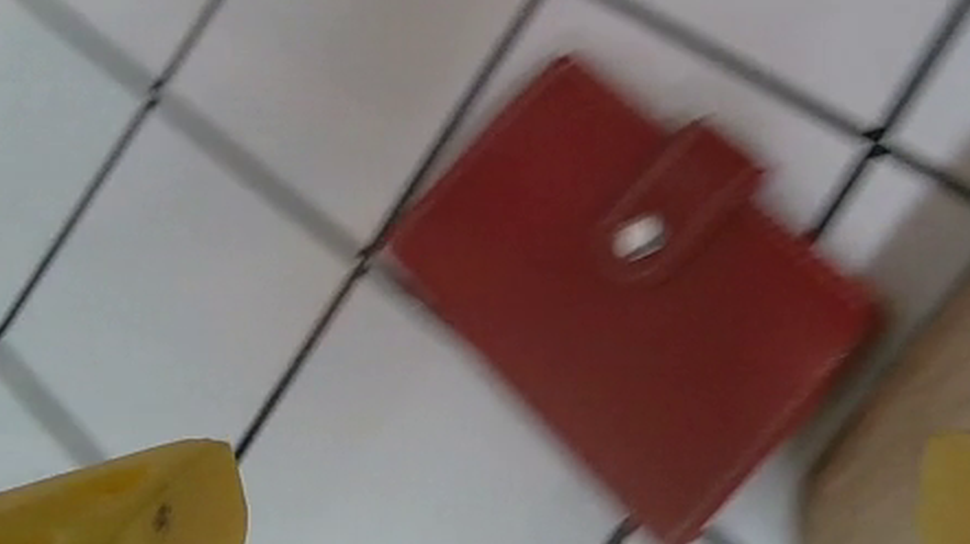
**Hey, how wide's the red wallet at 637,288? Tell me briefly.**
104 millimetres

**Tell me the distance from the viewpoint to the red wallet at 637,288. Tell me briefly.**
About 205 millimetres.

